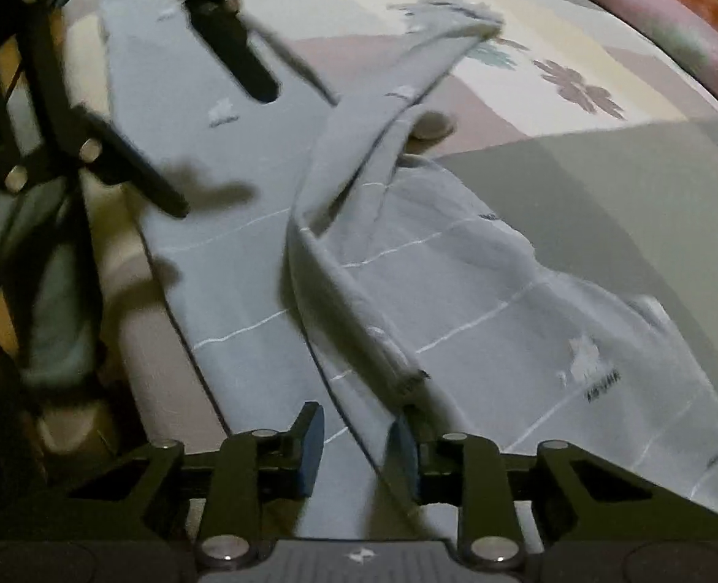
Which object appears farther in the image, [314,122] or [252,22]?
[252,22]

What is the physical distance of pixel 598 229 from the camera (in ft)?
0.89

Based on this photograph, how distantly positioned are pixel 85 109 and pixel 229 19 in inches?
2.69

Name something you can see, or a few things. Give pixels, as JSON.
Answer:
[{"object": "garment", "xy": [353, 281]}]

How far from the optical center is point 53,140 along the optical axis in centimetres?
10.9

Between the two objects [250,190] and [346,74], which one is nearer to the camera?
[250,190]

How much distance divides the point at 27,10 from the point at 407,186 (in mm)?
202

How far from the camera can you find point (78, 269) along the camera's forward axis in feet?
1.33

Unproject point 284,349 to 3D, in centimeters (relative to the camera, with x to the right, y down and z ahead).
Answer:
(-2.9, 2.2, 17.3)

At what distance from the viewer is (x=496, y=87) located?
35.9cm

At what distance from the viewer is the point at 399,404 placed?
15.7 centimetres

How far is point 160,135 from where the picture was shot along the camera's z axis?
243 millimetres

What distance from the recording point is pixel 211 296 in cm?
18.9

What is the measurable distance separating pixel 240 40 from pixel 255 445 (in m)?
0.15

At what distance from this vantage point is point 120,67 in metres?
0.28

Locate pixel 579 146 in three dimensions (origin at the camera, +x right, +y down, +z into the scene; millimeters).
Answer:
(180, -120, 332)

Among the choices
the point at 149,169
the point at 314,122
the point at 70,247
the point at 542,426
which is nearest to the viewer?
the point at 149,169

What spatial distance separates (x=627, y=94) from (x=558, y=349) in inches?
16.83
